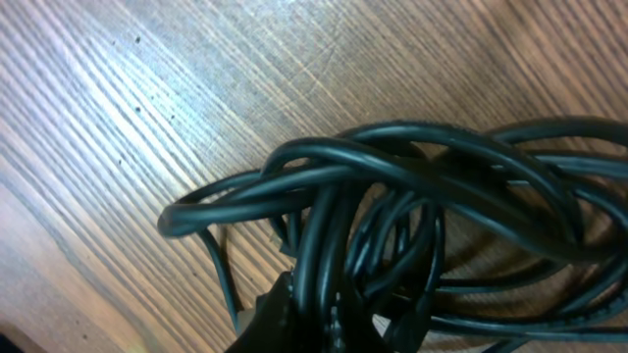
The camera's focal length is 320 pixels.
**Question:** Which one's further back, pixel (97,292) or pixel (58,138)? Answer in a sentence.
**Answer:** Of the pair pixel (97,292) and pixel (58,138), the one farther out is pixel (97,292).

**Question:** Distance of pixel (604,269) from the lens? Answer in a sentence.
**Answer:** Pixel (604,269) sits 4.8 inches from the camera.

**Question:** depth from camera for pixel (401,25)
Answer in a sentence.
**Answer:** Looking through the camera, pixel (401,25) is about 4.6 inches away.

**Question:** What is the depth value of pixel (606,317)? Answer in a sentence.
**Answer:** Pixel (606,317) appears at a camera distance of 4.8 inches.

